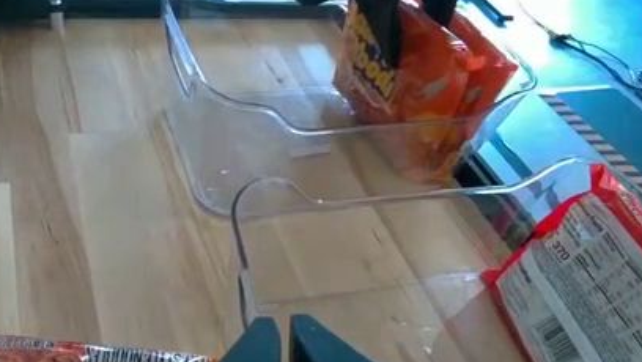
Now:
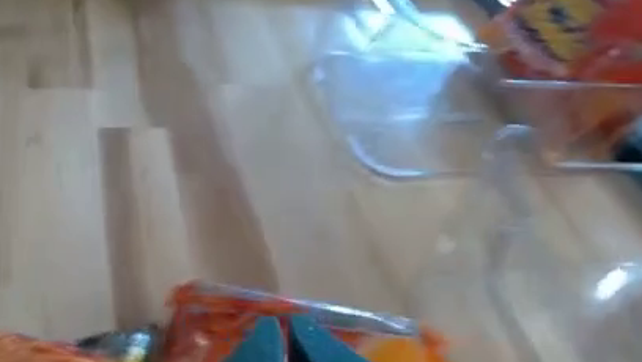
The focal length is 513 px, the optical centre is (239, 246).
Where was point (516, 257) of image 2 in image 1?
[339, 281]
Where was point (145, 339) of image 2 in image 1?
out of view
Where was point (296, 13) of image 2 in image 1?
[158, 57]
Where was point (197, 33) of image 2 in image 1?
[55, 85]
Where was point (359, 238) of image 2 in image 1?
[186, 275]
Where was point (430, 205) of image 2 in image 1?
[262, 237]
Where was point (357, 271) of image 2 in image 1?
[180, 308]
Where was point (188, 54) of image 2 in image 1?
[42, 107]
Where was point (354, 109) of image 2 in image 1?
[202, 149]
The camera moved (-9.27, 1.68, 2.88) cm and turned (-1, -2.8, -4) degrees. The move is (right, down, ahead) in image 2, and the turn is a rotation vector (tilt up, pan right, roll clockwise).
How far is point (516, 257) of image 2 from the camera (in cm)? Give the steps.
Same point in image 1: (339, 281)
Lens distortion: small
Without the rotation = (339, 281) rotated by (1, 2.8, 4) degrees = (363, 280)
Shift in x = 363 - 516 = -153 px
Pixels from centre = 363 - 239 = 124 px
Depth = (focal length * move right - pixels from centre * move ahead) / shift = (513 * (-9.27) - 124 * 2.88) / (-153) = (-4755.51 - 357.12) / (-153) = -5112.63 / (-153) = 33.4 cm
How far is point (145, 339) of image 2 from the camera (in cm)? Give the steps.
Same point in image 1: out of view, so can't triangulate
Depth by eye ≈ 21.7 cm
